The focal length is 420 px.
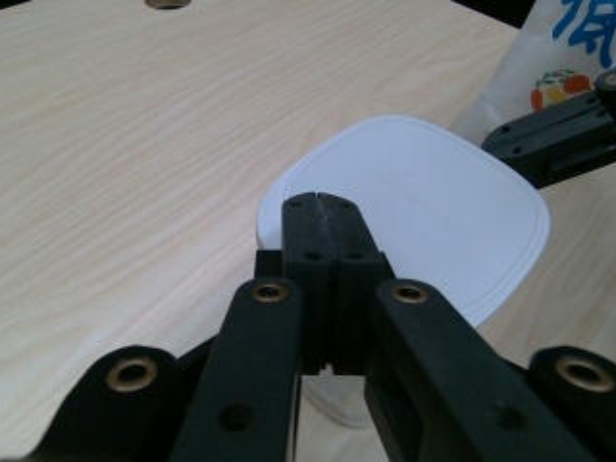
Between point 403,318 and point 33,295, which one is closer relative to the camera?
point 403,318

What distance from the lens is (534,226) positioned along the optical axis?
11.3 centimetres

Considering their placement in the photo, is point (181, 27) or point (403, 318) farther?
point (181, 27)

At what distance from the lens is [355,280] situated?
0.275ft

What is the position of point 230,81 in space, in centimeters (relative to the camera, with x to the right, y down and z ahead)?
(-6.7, -12.8, 35.5)

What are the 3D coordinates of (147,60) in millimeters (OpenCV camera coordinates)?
(-143, -152, 364)

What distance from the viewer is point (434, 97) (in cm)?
36.8

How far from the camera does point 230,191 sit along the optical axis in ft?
0.919

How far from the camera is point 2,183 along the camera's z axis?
10.44 inches

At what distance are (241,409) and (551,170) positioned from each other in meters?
0.142

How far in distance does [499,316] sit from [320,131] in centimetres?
18.1

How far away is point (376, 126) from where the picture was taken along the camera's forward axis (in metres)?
0.145

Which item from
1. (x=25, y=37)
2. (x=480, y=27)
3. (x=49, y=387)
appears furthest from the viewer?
(x=480, y=27)

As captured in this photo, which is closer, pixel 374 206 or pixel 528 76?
pixel 374 206

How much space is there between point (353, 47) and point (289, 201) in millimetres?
346

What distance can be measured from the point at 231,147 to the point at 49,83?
0.170 metres

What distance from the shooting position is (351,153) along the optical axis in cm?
13.4

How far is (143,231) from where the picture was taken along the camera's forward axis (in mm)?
253

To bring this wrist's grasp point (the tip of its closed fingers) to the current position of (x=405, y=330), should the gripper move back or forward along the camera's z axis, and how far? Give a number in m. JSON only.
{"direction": "back", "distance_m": 0.041}

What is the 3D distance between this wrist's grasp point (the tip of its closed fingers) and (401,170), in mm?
38

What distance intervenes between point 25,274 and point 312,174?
196mm

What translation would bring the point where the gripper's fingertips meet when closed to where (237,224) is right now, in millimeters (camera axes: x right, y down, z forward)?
(-44, 0, 156)

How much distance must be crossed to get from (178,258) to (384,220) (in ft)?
0.540

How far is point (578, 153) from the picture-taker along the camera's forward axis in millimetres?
148

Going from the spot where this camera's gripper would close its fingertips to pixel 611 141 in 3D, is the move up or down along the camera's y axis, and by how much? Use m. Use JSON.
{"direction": "up", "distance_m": 0.026}

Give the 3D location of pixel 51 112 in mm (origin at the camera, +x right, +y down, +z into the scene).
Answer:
(-198, -91, 311)

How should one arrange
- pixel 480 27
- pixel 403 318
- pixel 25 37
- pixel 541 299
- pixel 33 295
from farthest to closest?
pixel 480 27 → pixel 25 37 → pixel 541 299 → pixel 33 295 → pixel 403 318
